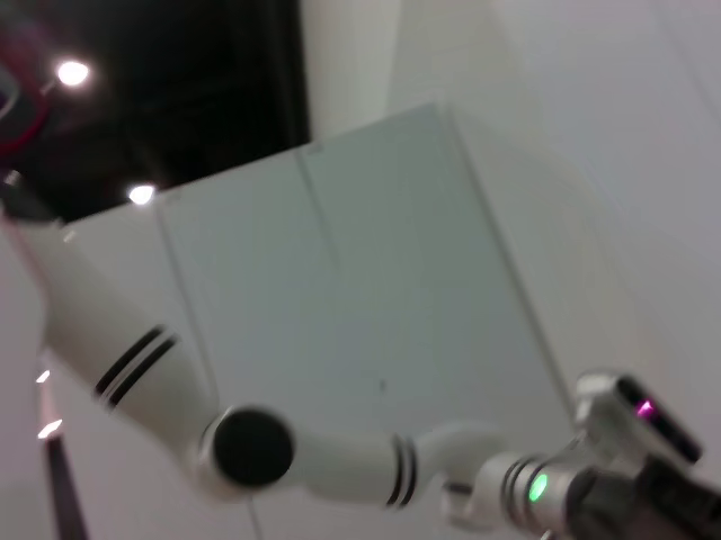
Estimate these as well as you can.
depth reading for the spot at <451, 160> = 155 centimeters
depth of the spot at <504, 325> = 146 centimeters
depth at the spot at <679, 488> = 35 centimeters
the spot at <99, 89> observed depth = 375 centimeters
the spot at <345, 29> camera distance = 218 centimeters
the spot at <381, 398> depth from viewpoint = 146 centimeters
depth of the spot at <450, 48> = 141 centimeters
